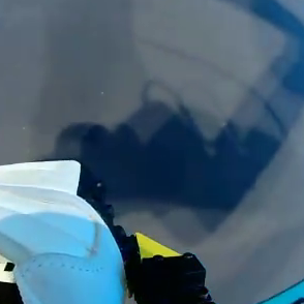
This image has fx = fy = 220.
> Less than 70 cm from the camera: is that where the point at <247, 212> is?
yes
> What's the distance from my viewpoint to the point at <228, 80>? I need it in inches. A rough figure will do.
About 11 in.
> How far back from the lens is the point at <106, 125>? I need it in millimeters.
Roughly 250 mm from the viewpoint.
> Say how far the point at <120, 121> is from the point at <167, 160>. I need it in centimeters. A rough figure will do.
Somewhere around 7 cm.
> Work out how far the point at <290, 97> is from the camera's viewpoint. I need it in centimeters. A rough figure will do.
Close to 31 cm.
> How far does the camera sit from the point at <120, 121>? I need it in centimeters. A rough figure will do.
It's 25 cm away.
